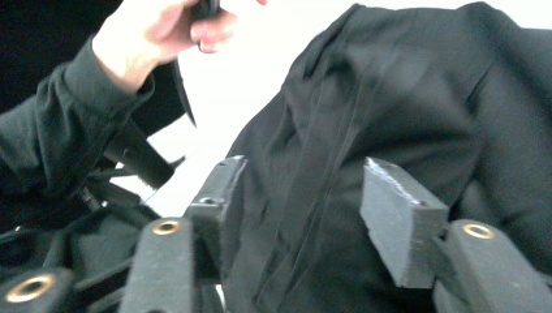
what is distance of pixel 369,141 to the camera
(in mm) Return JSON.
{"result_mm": 164}
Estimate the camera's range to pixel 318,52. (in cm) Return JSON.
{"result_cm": 22.6}
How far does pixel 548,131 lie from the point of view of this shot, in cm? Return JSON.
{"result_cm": 12.6}
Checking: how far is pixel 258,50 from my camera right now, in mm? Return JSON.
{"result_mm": 309}
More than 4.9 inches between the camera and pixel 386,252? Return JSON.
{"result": false}
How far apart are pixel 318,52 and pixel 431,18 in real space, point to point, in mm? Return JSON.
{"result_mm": 81}
